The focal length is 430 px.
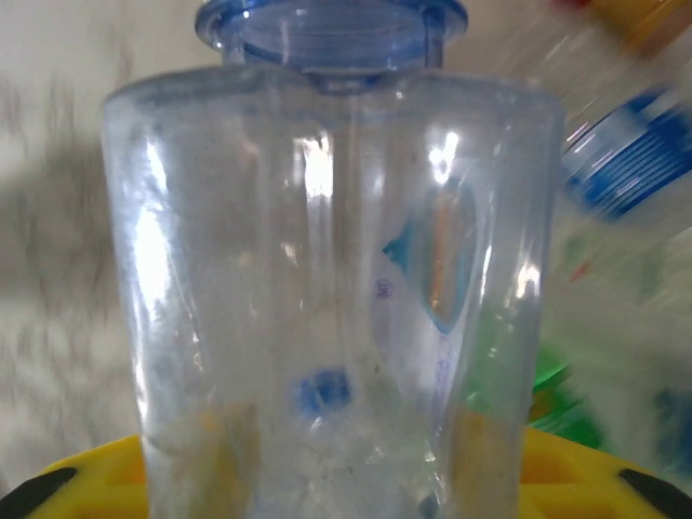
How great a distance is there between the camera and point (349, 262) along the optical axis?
16.2 cm

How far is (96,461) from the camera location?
0.066 meters

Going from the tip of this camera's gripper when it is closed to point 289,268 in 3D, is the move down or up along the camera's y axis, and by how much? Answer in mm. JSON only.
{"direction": "up", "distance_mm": 34}

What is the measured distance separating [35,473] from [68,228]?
147 millimetres

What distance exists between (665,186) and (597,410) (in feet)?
0.386

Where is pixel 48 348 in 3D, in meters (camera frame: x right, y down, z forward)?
(-0.179, 0.051, 0.253)

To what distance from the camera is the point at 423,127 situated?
0.554 ft

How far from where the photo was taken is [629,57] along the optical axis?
0.278 meters

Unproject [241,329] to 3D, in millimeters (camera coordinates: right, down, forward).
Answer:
(-35, 23, 145)

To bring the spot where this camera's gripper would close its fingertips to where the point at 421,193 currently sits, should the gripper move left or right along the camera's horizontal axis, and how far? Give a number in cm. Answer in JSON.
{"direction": "right", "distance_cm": 2.8}

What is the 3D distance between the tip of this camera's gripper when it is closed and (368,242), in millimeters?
82

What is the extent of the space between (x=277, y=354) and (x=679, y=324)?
0.170 m

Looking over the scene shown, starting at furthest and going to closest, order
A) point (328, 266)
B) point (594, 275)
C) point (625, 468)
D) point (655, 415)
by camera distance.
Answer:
point (655, 415) → point (594, 275) → point (328, 266) → point (625, 468)

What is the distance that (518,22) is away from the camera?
0.314m

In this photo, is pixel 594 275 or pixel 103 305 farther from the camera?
pixel 103 305

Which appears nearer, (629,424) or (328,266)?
(328,266)

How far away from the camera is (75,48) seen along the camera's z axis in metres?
0.332

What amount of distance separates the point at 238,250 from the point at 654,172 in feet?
0.650

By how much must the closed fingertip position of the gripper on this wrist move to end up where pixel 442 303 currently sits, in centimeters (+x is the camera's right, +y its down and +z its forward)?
(3.6, -2.1, 7.0)

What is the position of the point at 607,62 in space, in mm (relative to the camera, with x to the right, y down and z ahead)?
(184, -141, 296)

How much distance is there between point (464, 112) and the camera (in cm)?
17.4

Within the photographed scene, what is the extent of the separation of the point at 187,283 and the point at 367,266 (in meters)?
0.065

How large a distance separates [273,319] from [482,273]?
0.267 feet

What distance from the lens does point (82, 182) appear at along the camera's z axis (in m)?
0.291

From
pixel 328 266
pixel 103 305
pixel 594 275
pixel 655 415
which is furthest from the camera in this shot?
pixel 103 305

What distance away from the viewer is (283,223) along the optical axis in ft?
0.523

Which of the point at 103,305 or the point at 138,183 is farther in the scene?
the point at 103,305
